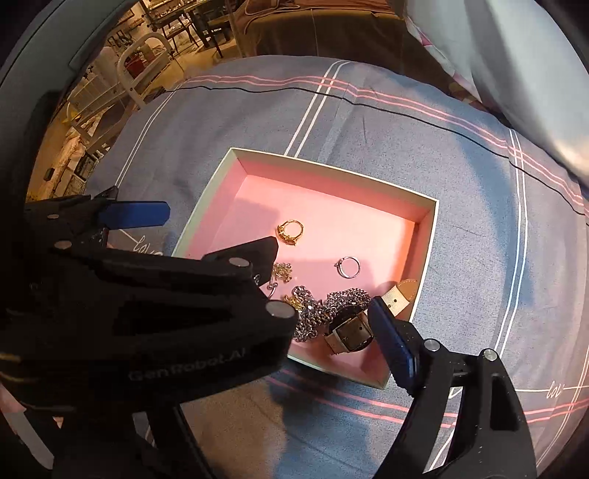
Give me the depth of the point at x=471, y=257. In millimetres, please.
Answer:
Roughly 174 millimetres
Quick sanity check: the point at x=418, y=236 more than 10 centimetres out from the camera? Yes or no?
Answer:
Yes
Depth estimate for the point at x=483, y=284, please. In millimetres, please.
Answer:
Roughly 164 millimetres
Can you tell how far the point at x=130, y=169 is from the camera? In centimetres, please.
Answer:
Roughly 31.3 centimetres
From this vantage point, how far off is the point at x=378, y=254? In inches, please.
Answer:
Roughly 7.7 inches
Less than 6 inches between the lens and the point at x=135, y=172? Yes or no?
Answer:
No
